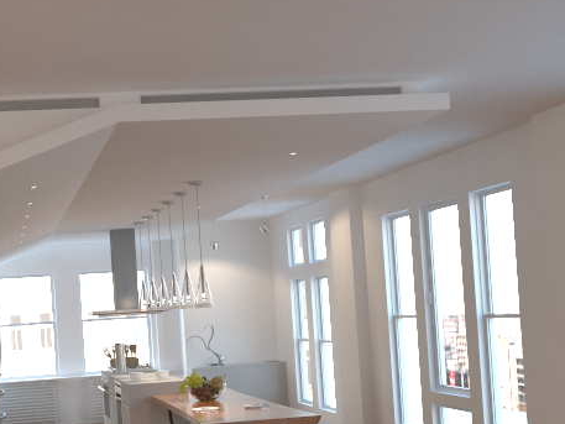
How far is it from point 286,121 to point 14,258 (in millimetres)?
9535

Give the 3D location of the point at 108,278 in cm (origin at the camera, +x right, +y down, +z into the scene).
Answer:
(-249, 95, 1555)

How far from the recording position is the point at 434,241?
396 inches

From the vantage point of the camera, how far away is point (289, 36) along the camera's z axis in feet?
16.2

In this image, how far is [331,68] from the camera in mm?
5687

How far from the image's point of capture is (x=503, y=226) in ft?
28.9

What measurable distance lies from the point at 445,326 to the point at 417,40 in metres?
5.06

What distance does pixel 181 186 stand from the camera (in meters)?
8.83

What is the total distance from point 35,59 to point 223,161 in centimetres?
271

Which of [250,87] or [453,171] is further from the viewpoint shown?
[453,171]

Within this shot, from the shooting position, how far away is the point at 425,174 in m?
9.99

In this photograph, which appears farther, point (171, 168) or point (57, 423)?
point (57, 423)

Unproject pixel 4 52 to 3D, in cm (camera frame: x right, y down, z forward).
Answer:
(-121, -70, 474)

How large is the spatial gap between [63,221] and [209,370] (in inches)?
162

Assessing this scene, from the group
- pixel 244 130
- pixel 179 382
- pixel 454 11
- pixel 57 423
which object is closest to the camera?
pixel 454 11

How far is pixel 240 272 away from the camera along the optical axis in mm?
15340

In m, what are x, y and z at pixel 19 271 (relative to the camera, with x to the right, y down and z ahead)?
(-3.69, 0.82, 15.10)

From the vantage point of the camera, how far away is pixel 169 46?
491cm

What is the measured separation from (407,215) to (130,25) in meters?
6.54

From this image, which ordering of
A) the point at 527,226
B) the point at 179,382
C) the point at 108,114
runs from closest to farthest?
1. the point at 108,114
2. the point at 527,226
3. the point at 179,382

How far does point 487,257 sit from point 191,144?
11.1 ft

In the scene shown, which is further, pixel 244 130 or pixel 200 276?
pixel 200 276

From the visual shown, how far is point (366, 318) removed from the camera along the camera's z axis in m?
11.6
